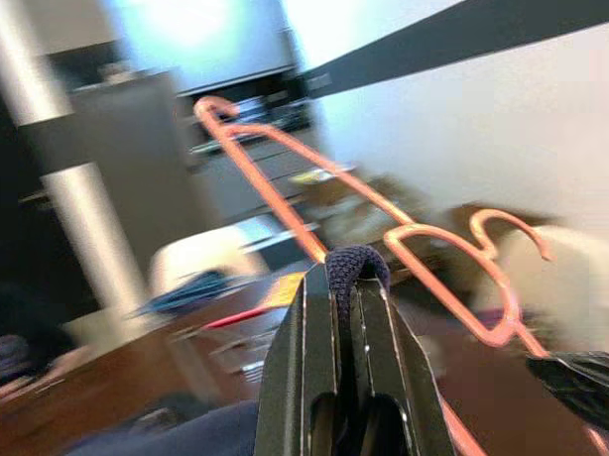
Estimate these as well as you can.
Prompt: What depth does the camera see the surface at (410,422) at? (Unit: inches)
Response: ~2.5 inches

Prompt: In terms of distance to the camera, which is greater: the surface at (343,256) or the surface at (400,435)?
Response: the surface at (343,256)

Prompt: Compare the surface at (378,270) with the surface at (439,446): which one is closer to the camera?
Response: the surface at (439,446)

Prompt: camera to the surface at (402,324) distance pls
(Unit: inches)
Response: ~3.3 inches

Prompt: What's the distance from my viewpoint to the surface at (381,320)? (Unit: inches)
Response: ~3.2 inches

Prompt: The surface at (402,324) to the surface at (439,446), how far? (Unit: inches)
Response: ~1.0 inches

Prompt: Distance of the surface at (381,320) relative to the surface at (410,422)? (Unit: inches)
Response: ~0.8 inches

